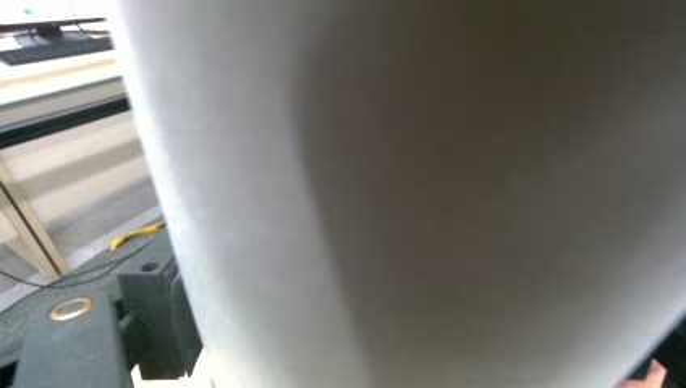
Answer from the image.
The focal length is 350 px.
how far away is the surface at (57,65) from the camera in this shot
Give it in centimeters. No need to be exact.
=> 116
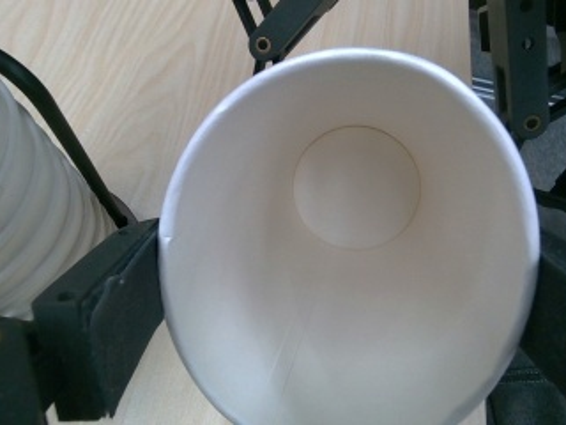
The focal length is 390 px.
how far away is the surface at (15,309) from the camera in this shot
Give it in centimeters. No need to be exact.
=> 14
